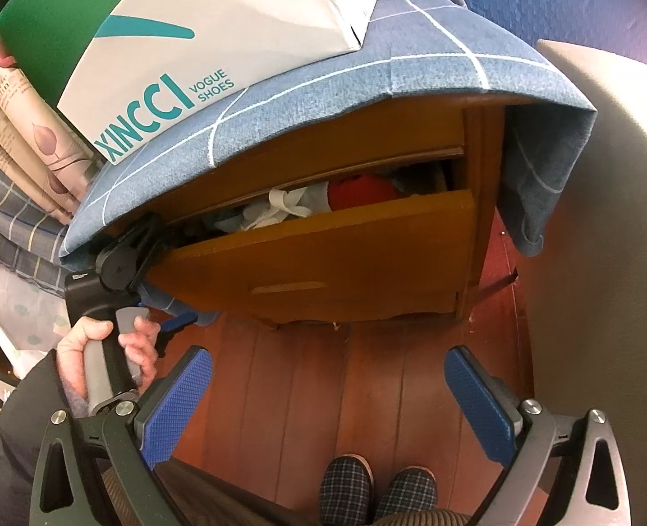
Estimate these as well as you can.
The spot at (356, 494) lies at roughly 33.5 cm from the camera.
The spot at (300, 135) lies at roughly 16.5 cm from the camera.
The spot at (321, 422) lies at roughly 48.3 cm from the camera.
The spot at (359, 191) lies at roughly 23.7 cm from the camera.
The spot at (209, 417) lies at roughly 57.3 cm from the camera.
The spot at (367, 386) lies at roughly 48.7 cm from the camera.
